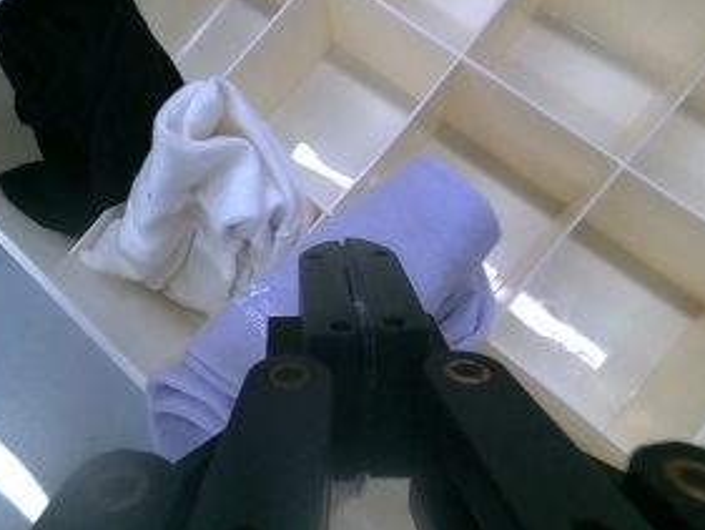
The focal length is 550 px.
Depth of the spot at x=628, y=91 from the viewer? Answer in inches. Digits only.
8.3
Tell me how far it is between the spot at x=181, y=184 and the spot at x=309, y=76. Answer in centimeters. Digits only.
9.9
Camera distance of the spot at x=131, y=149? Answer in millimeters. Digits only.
151
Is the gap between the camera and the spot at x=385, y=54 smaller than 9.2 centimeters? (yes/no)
No.
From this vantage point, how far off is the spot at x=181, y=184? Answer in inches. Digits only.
5.7
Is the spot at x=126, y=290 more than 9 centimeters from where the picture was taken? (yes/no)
Yes.
